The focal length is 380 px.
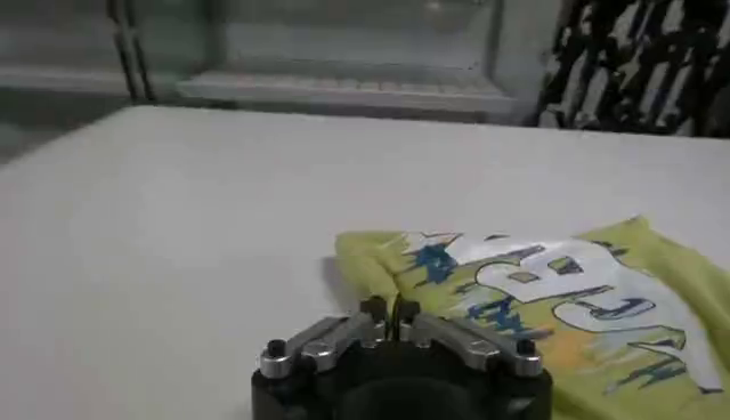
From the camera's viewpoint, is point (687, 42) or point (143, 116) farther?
point (687, 42)

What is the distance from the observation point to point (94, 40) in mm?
1229

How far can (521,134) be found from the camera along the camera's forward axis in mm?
547

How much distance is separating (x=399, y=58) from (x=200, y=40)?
0.648 metres

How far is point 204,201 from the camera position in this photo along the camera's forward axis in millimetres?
338

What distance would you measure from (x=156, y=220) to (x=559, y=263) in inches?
12.02

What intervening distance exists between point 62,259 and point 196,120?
1.050 ft

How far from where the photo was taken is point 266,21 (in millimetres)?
1250

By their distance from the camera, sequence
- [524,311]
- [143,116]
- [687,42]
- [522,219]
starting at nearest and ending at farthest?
[524,311], [522,219], [143,116], [687,42]

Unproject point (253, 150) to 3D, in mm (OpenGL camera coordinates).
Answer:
(-133, 77, -447)

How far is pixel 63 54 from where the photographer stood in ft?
4.033

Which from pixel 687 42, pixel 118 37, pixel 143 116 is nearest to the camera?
pixel 143 116

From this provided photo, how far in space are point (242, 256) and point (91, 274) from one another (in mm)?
96

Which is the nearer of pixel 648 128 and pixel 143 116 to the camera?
pixel 143 116

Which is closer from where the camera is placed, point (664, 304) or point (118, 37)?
point (664, 304)

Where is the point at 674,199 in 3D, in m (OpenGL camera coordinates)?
(0.319, 0.016, -0.385)

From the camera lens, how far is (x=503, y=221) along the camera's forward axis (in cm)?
32.9

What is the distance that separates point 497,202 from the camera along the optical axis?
36.1 cm

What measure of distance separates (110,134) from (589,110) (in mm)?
1149

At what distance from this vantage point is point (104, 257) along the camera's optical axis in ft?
0.865

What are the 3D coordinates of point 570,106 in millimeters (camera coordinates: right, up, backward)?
(603, 318, -1101)

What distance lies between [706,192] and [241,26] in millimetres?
1311

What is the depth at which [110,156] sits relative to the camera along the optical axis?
41.2 cm
